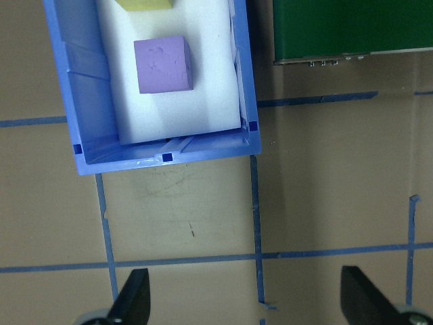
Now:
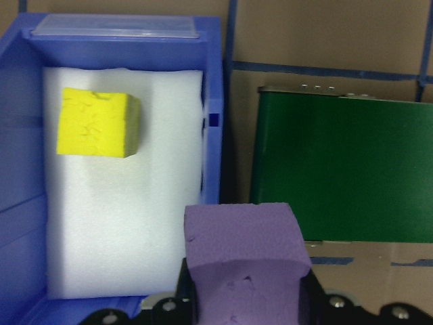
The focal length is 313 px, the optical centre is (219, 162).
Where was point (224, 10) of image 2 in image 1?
out of view
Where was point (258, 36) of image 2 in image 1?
out of view
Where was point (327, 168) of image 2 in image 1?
out of view
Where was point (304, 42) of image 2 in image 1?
out of view
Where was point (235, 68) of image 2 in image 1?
out of view
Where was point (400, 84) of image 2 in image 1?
out of view
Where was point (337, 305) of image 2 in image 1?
on the gripper
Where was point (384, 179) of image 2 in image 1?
out of view
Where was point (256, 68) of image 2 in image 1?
out of view
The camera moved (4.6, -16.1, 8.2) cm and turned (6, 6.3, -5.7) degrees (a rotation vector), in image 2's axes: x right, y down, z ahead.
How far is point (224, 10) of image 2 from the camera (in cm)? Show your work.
Same point in image 1: out of view, so can't triangulate
Depth by eye ≈ 36.2 cm
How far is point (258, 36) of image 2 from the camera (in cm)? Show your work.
Same point in image 1: out of view, so can't triangulate
Depth by eye ≈ 36.8 cm
